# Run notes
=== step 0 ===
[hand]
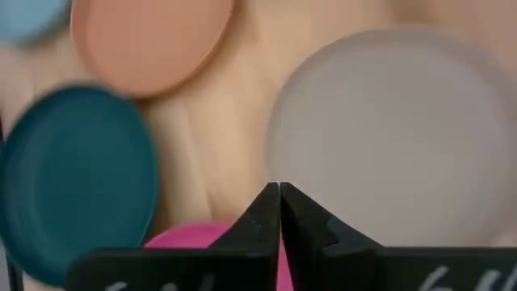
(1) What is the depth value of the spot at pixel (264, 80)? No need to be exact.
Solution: It's about 0.24 m away.
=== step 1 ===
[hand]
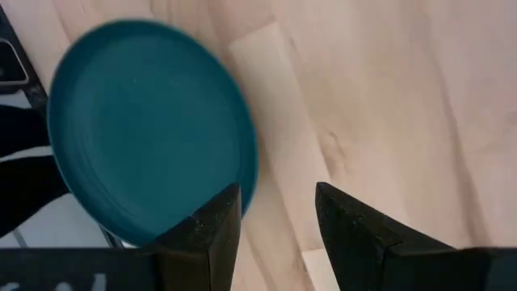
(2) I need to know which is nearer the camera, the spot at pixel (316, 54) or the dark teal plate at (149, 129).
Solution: The closer one is the spot at pixel (316, 54).
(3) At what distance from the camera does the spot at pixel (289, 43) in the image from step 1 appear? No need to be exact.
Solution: It's roughly 0.19 m from the lens.
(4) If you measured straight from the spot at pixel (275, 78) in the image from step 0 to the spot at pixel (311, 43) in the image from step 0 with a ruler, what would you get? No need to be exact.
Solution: It's about 0.04 m.
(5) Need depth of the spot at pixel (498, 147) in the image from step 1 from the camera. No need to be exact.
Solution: Looks like 0.18 m.
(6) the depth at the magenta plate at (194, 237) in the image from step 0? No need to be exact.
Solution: Its depth is about 0.23 m.
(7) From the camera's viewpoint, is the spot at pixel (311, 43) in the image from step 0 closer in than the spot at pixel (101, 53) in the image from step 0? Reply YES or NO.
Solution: YES.
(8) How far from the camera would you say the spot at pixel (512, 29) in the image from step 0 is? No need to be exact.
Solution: Maybe 0.20 m.
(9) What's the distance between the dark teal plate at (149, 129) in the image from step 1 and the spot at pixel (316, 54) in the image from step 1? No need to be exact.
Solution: Straight line: 0.15 m.
